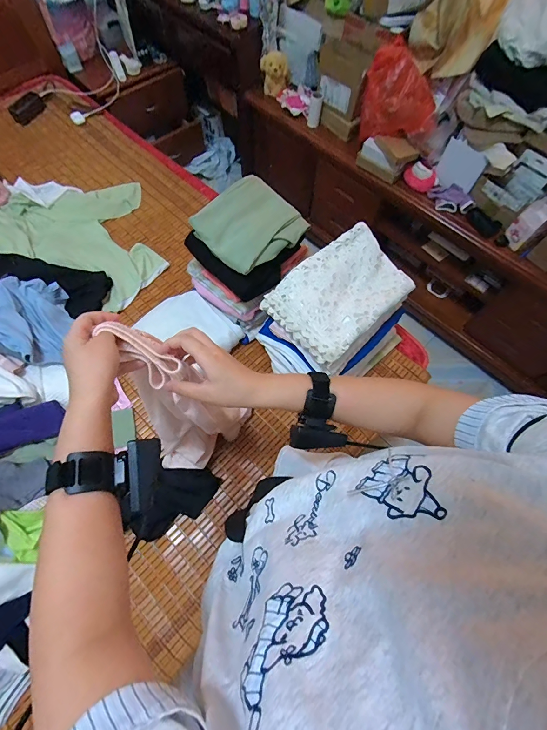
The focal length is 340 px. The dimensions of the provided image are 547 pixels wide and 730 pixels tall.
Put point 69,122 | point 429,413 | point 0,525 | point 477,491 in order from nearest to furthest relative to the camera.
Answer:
point 477,491 → point 429,413 → point 0,525 → point 69,122

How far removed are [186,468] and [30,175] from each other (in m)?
1.270

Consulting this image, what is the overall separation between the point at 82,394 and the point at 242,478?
1.903 ft

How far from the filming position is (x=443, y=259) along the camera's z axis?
1437mm

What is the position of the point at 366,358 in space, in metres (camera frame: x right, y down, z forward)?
(0.260, -0.019, 0.941)

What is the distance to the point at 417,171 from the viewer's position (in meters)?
1.201

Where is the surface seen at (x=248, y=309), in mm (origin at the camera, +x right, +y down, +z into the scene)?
(-67, -145, 884)

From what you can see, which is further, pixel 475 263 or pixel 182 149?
pixel 182 149

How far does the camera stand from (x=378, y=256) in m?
0.810

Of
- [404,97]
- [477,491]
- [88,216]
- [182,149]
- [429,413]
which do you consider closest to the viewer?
[477,491]

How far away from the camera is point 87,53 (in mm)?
1546

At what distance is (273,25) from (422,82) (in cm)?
66.1

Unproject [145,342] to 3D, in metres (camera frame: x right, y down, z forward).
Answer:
(-0.157, -0.027, 0.414)

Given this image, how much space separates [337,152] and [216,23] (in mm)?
670

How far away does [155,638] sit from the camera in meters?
0.695

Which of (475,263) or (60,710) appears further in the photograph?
(475,263)

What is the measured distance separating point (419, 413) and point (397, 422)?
0.083 feet

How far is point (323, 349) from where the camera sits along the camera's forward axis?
2.343ft

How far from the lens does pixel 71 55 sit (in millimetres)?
1517

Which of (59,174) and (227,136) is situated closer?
(59,174)

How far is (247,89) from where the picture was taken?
4.704 ft

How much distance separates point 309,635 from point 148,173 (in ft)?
4.801

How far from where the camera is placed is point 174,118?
183.4cm
